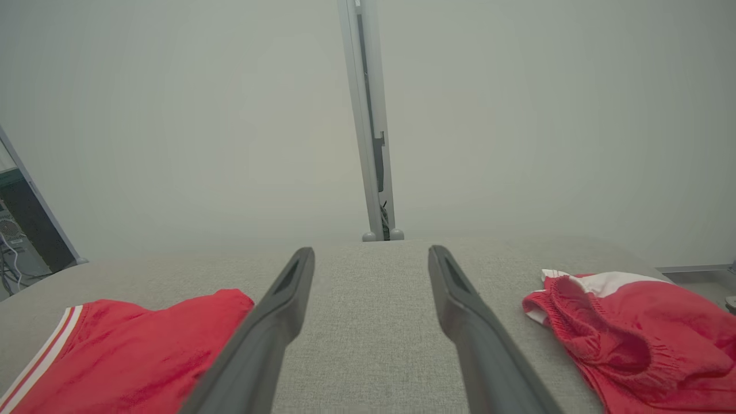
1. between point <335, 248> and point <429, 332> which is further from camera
point <335, 248>
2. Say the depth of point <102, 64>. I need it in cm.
65.3
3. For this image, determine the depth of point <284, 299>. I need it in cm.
8.3
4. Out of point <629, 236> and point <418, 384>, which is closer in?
point <418, 384>
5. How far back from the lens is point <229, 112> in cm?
69.0
